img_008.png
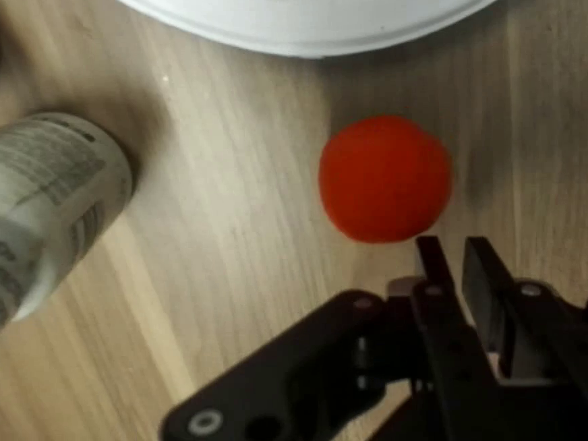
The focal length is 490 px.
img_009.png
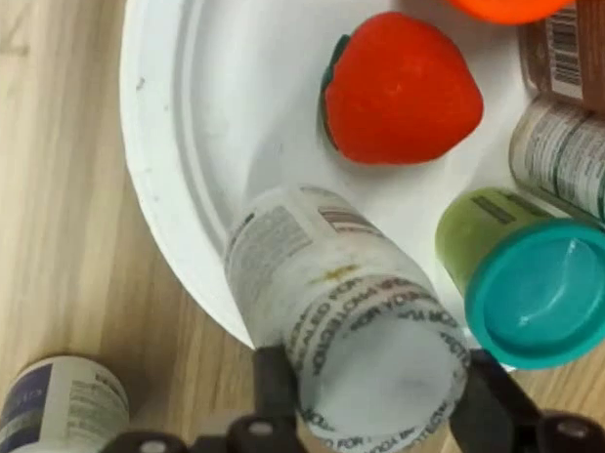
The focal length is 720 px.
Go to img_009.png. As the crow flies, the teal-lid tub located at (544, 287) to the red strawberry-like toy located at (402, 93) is 8cm.
